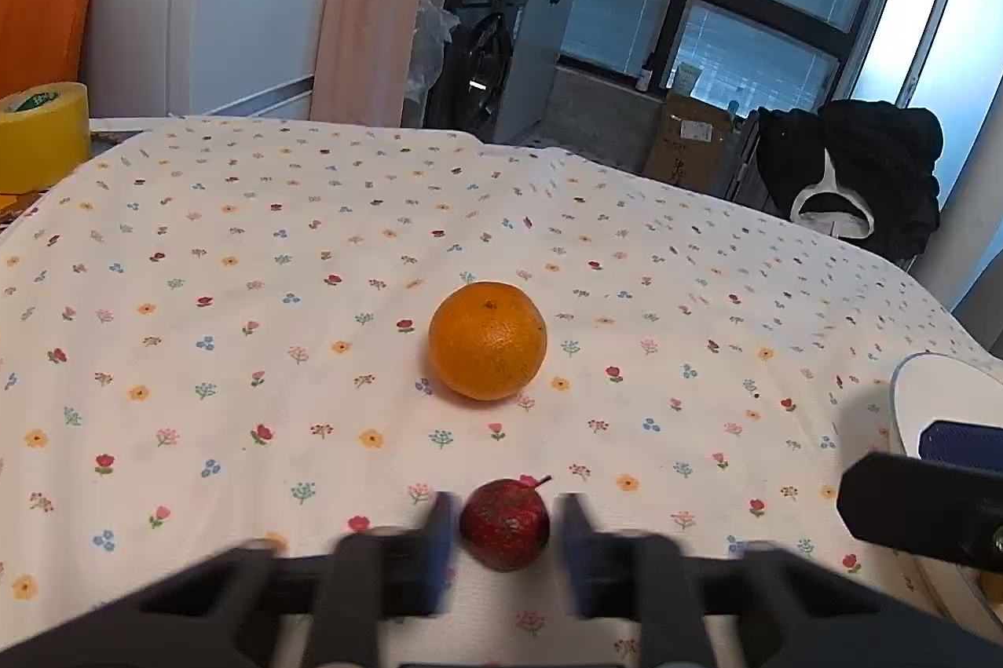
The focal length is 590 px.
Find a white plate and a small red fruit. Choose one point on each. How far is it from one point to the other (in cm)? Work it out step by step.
White plate: at (932, 388), depth ≈ 24.8 cm
Small red fruit: at (505, 523), depth ≈ 14.5 cm
Gap in the image plane ≈ 22.4 cm
Depth gap = 24.8 - 14.5 = 10.3 cm
Straight-line distance = √(gap in the image plane² + depth gap²) = √(22.4² + 10.3²) = 24.7 cm
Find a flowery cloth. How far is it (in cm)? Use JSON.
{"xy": [182, 363], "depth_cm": 19.0}
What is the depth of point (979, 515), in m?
0.080
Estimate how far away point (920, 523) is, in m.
0.091
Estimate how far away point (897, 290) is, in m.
0.423
